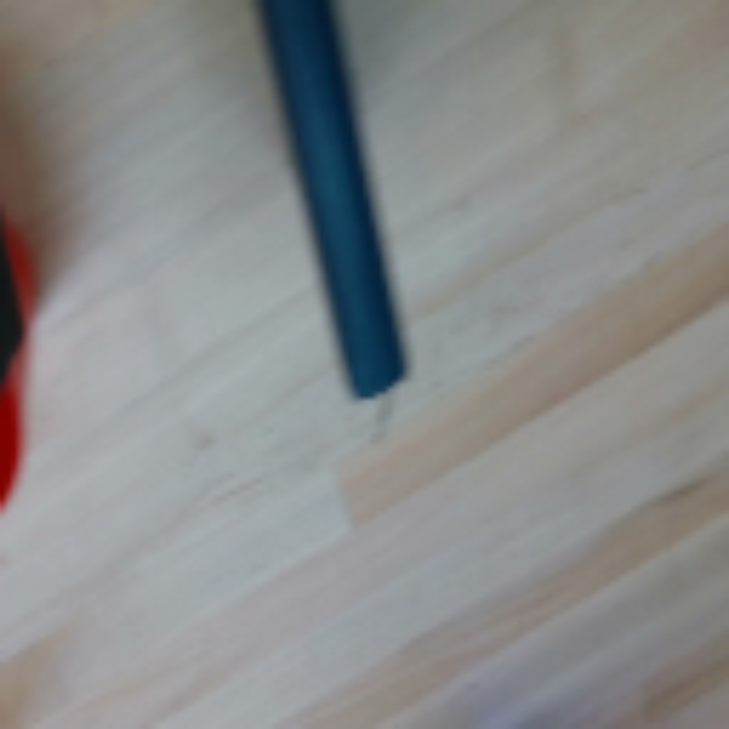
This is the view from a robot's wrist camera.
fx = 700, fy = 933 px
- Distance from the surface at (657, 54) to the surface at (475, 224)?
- About 0.104 m
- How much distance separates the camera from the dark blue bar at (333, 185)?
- About 0.187 m
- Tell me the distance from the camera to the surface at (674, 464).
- About 0.421 m
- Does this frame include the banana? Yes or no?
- No
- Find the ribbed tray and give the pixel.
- Not in the image
